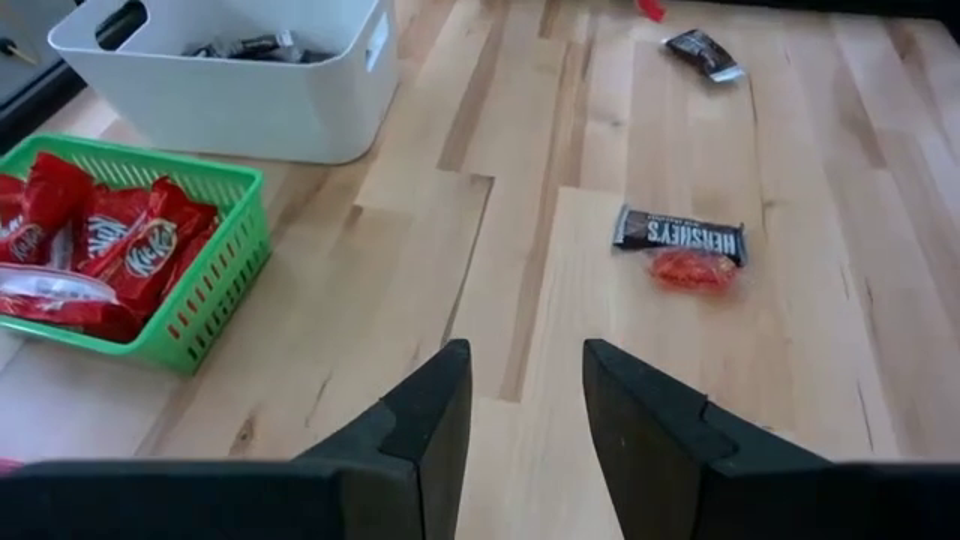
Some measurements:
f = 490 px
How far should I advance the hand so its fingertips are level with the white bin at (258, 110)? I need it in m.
0.225 meters
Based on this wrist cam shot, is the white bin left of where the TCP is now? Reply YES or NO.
YES
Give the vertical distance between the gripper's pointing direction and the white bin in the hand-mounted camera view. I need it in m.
0.049 meters up
